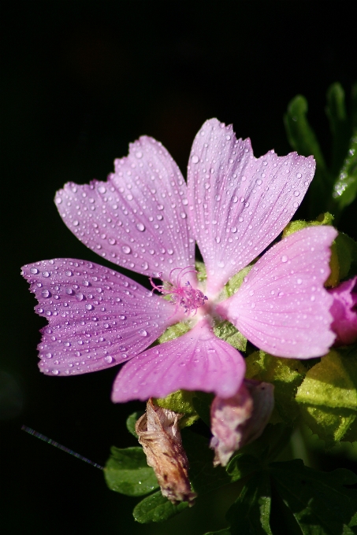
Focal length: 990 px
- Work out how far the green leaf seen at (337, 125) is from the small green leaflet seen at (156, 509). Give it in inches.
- 3.7 in
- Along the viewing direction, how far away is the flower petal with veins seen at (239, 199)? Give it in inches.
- 6.8 in
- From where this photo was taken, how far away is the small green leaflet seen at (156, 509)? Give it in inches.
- 6.8 in
